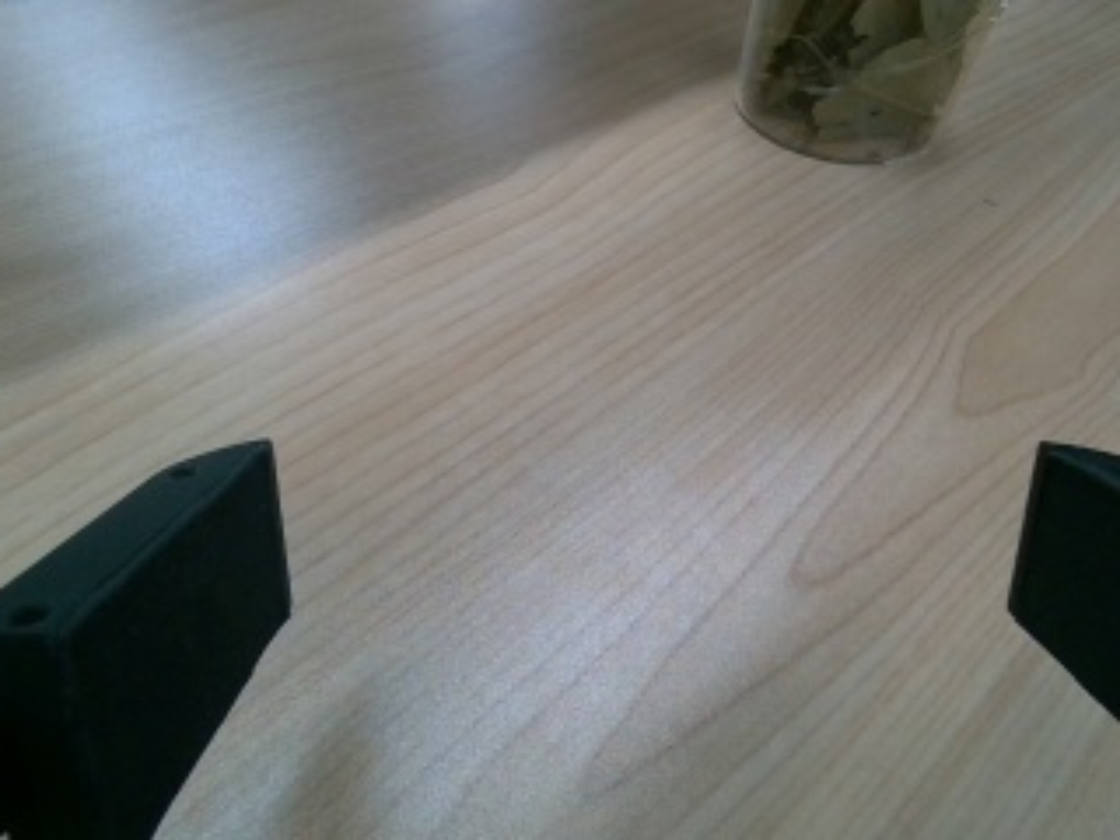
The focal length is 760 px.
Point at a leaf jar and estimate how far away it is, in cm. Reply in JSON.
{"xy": [859, 82], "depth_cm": 24.0}
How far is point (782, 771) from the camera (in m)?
0.129
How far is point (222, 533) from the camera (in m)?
0.076
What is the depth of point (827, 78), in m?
0.242
